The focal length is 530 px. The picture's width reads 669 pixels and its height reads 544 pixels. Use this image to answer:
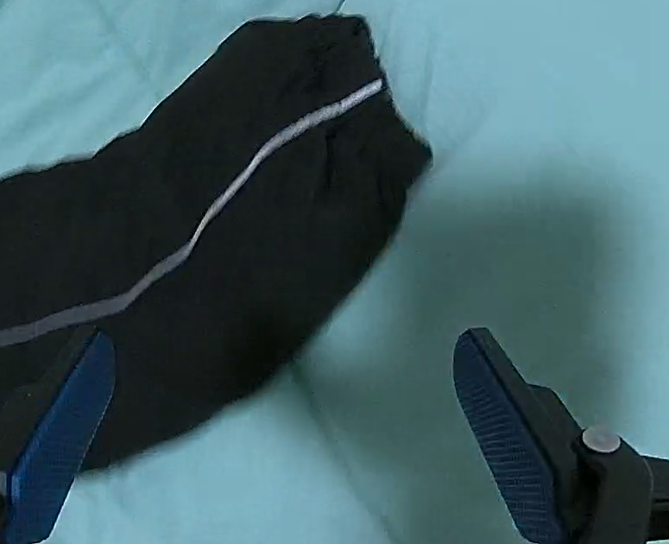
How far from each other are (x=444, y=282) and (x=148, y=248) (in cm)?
14.8

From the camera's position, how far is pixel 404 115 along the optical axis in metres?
0.231

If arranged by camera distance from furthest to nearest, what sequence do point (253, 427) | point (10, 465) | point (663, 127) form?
point (253, 427), point (663, 127), point (10, 465)

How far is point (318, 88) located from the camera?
0.229m

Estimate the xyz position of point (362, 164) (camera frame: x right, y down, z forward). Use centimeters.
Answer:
(1.3, -4.6, 22.8)

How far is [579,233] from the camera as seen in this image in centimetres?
21.1

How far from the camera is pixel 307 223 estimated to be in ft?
0.766

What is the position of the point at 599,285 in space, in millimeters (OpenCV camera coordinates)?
(113, 9, 208)

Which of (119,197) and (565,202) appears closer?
(565,202)

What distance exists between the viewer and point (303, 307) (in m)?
0.242

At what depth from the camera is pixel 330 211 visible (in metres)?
0.231

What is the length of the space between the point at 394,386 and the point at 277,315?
0.062 metres

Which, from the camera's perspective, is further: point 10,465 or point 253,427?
point 253,427

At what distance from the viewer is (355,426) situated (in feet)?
0.790

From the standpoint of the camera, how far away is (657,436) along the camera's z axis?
19.3 cm

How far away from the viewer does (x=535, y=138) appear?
8.46 inches

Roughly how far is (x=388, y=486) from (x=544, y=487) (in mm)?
176

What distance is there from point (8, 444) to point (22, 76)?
1.211ft

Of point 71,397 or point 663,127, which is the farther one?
point 663,127

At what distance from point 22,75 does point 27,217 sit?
12.9 cm

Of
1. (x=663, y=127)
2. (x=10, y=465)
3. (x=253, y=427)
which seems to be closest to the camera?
(x=10, y=465)

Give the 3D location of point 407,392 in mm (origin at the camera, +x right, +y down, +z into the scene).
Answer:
(33, 55, 235)

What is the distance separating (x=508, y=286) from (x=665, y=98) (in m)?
0.115
